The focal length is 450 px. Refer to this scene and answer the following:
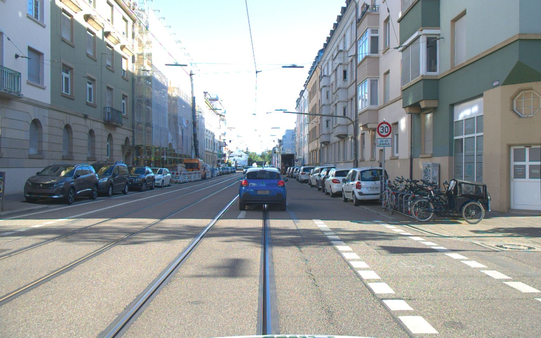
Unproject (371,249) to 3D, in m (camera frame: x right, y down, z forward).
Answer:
(1.78, 1.46, 8.38)

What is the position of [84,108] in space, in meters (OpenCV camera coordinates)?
(-12.88, -3.75, 30.80)

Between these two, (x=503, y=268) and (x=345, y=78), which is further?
(x=345, y=78)

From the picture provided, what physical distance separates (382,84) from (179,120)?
102 ft

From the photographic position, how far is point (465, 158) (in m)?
18.1

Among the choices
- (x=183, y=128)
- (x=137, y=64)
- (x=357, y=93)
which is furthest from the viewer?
(x=183, y=128)

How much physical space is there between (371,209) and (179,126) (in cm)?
4142

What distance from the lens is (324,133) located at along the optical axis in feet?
178

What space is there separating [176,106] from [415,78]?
37.7m

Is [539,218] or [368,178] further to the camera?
[368,178]

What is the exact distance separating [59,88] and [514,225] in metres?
25.0

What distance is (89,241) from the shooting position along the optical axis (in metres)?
9.20

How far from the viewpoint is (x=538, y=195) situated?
1438cm

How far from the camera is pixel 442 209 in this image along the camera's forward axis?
1312 cm

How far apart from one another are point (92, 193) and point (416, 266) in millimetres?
18870

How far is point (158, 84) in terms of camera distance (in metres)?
44.3

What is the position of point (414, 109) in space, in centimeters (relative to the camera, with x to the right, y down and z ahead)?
(694, -270, 2263)

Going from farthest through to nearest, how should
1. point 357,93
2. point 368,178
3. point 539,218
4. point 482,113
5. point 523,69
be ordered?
point 357,93 → point 368,178 → point 482,113 → point 523,69 → point 539,218

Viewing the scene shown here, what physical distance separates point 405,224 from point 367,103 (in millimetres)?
19802

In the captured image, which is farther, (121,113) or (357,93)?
(121,113)

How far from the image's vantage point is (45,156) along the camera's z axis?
25172 millimetres

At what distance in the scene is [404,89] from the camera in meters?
23.1

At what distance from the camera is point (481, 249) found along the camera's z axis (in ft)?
27.5
